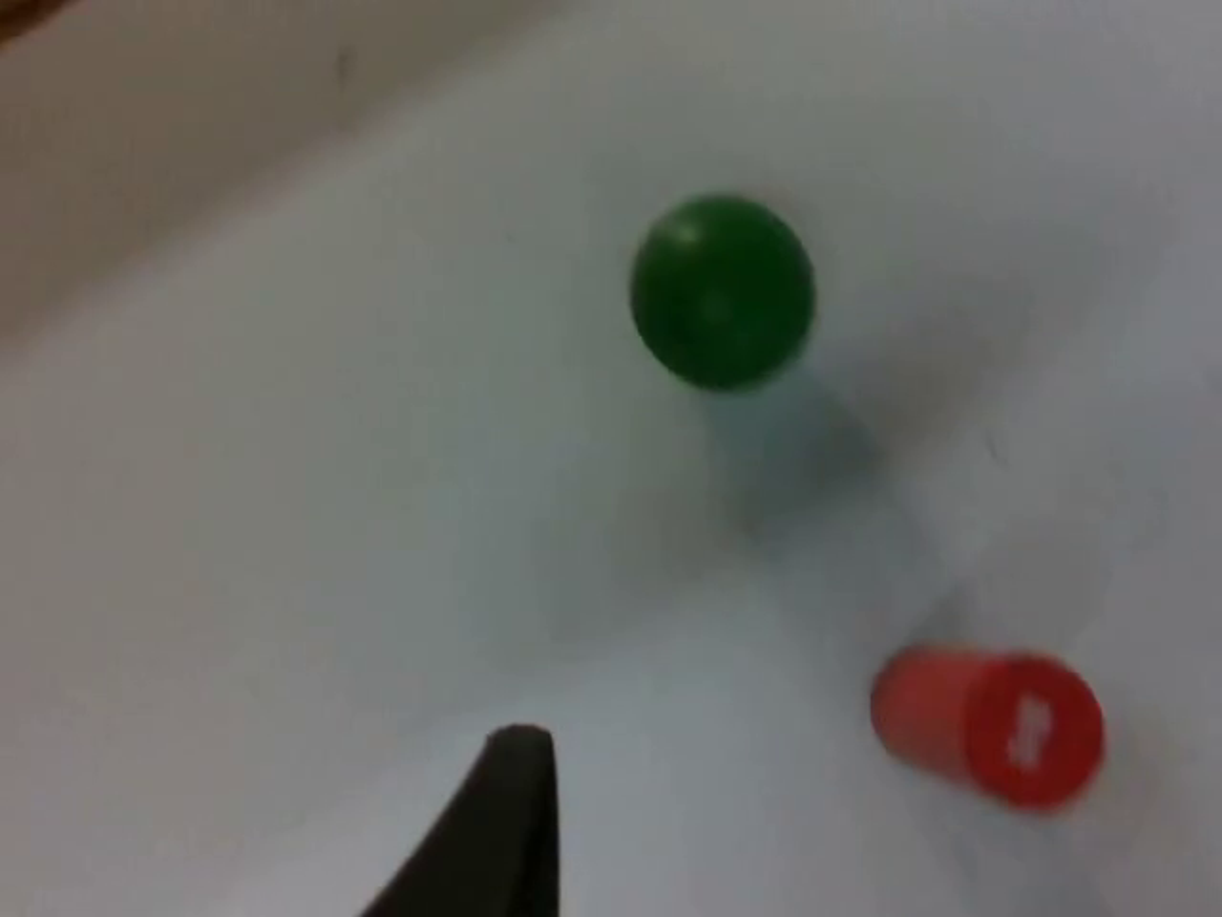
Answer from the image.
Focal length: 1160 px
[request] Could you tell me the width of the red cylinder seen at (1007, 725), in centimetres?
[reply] 2.8 centimetres
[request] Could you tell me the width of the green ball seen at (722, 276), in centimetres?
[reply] 4.1 centimetres
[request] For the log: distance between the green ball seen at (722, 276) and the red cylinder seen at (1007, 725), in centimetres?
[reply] 10.7 centimetres
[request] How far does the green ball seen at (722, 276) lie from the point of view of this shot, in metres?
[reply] 0.246 metres
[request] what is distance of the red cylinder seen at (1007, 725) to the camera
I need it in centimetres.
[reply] 22.7 centimetres
